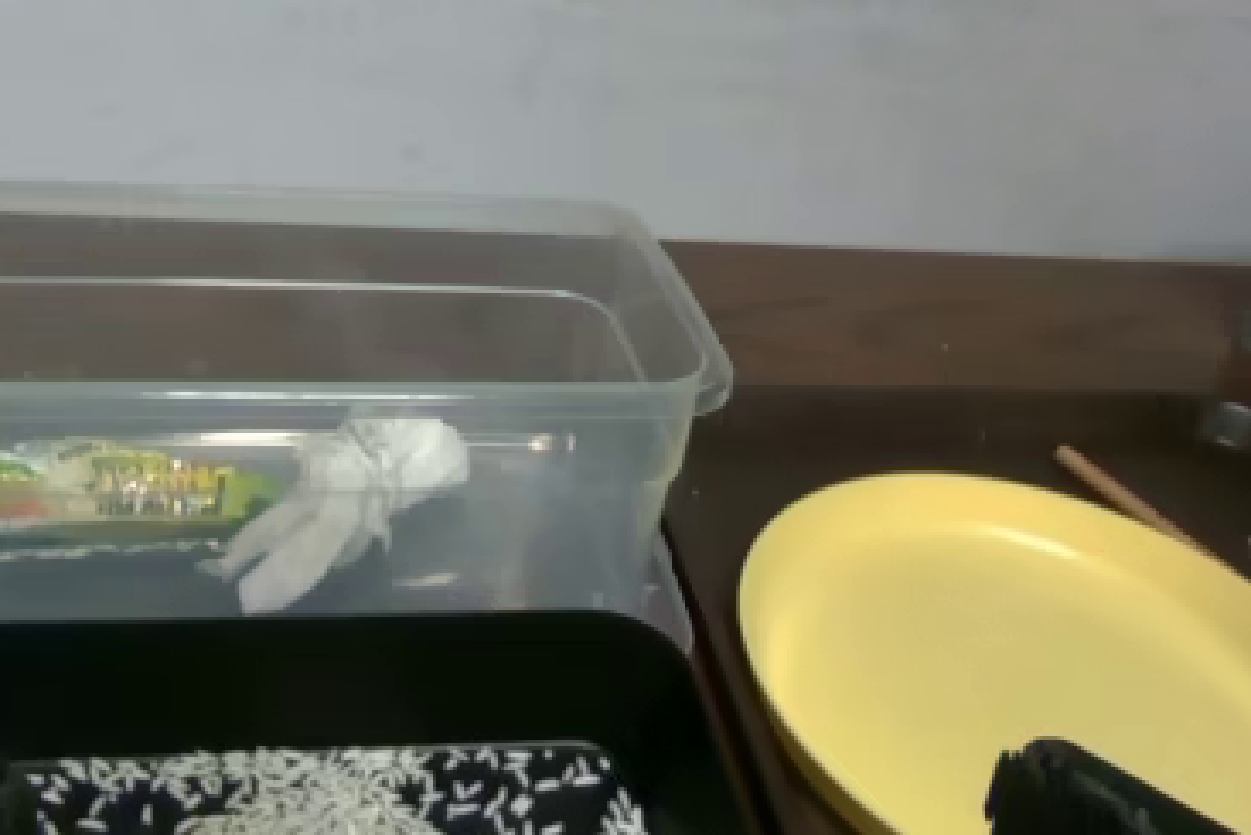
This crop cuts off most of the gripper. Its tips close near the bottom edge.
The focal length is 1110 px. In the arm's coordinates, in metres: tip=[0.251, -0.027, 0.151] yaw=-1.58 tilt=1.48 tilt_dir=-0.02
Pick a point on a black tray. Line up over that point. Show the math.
Black tray: at (93, 669)
Where the gripper would land: below the image
Offset right in the image ≈ -0.089 m
Offset up in the image ≈ 0.138 m
Image right, in the arm's axes = (cos(yaw), sin(yaw)) = (cos(-1.58), sin(-1.58)) = (-0.009, -1.000)
Image up, in the arm's axes = (-sin(yaw), cos(yaw)) = (1.000, -0.009)
Move = offset right * image right + offset up * image up = -0.089 * (-0.009, -1.000) + 0.138 * (1.000, -0.009) = (0.139, 0.088) m
New position = tip + move = (0.251, -0.027) + (0.139, 0.088) = (0.390, 0.061) m
Distance to move = sqrt(0.139^2 + 0.088^2) = 0.165 m
Lined up before the move (within 0.02 m)? 0.165 >= 0.02, so no
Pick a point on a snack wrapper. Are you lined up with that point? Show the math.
Snack wrapper: at (11, 489)
Where the gripper would land: below the image
Offset right in the image ≈ -0.110 m
Offset up in the image ≈ 0.155 m
Image right, in the arm's axes = (cos(yaw), sin(yaw)) = (cos(-1.58), sin(-1.58)) = (-0.009, -1.000)
Image up, in the arm's axes = (-sin(yaw), cos(yaw)) = (1.000, -0.009)
Move = offset right * image right + offset up * image up = -0.110 * (-0.009, -1.000) + 0.155 * (1.000, -0.009) = (0.156, 0.109) m
New position = tip + move = (0.251, -0.027) + (0.156, 0.109) = (0.407, 0.082) m
Distance to move = sqrt(0.156^2 + 0.109^2) = 0.190 m
Lined up (within 0.02 m)? 0.190 >= 0.02, so no
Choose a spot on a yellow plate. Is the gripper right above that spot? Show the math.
Yellow plate: at (1048, 652)
Where the gripper would land: below the image
Offset right in the image ≈ 0.188 m
Offset up in the image ≈ 0.195 m
Image right, in the arm's axes = (cos(yaw), sin(yaw)) = (cos(-1.58), sin(-1.58)) = (-0.009, -1.000)
Image up, in the arm's axes = (-sin(yaw), cos(yaw)) = (1.000, -0.009)
Move = offset right * image right + offset up * image up = 0.188 * (-0.009, -1.000) + 0.195 * (1.000, -0.009) = (0.193, -0.190) m
New position = tip + move = (0.251, -0.027) + (0.193, -0.190) = (0.444, -0.217) m
Distance to move = sqrt(0.193^2 + (-0.190)^2) = 0.271 m
Lined up (within 0.02 m)? 0.271 >= 0.02, so no
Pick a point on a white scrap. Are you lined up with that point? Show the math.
White scrap: at (332, 499)
Where the gripper would land: below the image
Offset right in the image ≈ -0.035 m
Offset up in the image ≈ 0.167 m
Image right, in the arm's axes = (cos(yaw), sin(yaw)) = (cos(-1.58), sin(-1.58)) = (-0.009, -1.000)
Image up, in the arm's axes = (-sin(yaw), cos(yaw)) = (1.000, -0.009)
Move = offset right * image right + offset up * image up = -0.035 * (-0.009, -1.000) + 0.167 * (1.000, -0.009) = (0.167, 0.033) m
New position = tip + move = (0.251, -0.027) + (0.167, 0.033) = (0.418, 0.006) m
Distance to move = sqrt(0.167^2 + 0.033^2) = 0.170 m
Lined up (within 0.02 m)? 0.170 >= 0.02, so no
